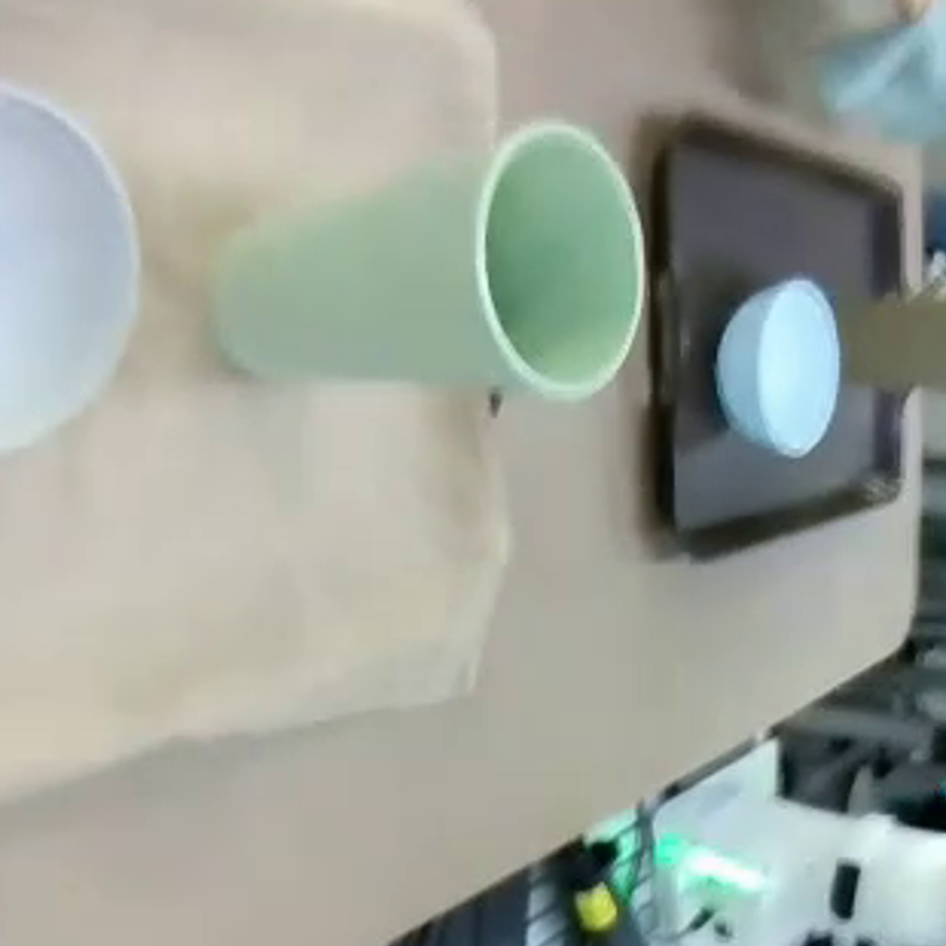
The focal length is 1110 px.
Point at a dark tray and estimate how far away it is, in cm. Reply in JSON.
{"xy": [752, 215], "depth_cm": 74.1}
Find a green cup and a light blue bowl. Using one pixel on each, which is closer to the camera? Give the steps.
Green cup: at (386, 279), depth ≈ 33.4 cm
Light blue bowl: at (779, 361), depth ≈ 70.3 cm
Compare the depths: 33.4 < 70.3
Closer: green cup
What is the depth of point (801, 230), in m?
0.797
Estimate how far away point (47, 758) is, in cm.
37.9
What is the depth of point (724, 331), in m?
0.703
